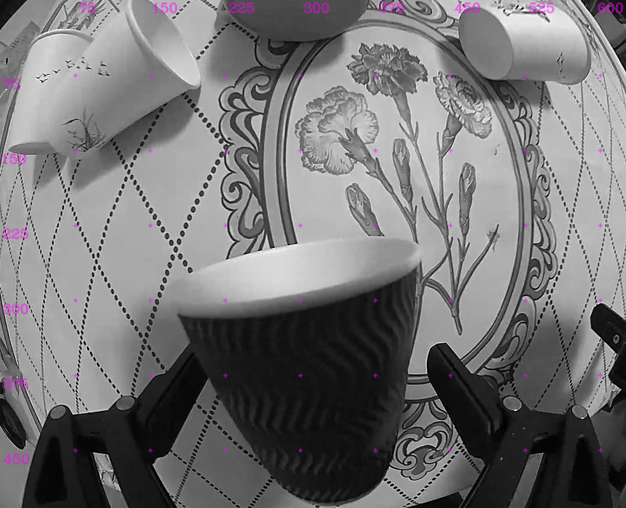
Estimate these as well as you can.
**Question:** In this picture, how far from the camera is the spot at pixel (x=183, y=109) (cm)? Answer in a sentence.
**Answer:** From the lens, the spot at pixel (x=183, y=109) is about 12.5 cm away.

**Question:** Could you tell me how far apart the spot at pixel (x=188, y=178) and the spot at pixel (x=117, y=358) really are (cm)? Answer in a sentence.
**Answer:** The spot at pixel (x=188, y=178) and the spot at pixel (x=117, y=358) are 11.8 cm apart.

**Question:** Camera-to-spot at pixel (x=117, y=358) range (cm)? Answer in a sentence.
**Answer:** The distance between the lens and the spot at pixel (x=117, y=358) is 13.0 cm.

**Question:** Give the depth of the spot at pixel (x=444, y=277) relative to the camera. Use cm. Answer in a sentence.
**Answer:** As far as I can tell, the spot at pixel (x=444, y=277) is 12.8 cm from the camera.

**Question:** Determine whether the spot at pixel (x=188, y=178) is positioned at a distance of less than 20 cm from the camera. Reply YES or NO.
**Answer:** YES

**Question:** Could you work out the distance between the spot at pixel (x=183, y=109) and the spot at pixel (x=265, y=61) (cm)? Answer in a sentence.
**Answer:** The real-world distance between the spot at pixel (x=183, y=109) and the spot at pixel (x=265, y=61) is approximately 5.2 cm.

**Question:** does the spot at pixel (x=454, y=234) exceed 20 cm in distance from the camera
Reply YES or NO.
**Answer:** NO

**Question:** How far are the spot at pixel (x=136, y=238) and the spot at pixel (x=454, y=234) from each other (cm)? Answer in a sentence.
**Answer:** From the spot at pixel (x=136, y=238) to the spot at pixel (x=454, y=234) it is 16.9 cm.

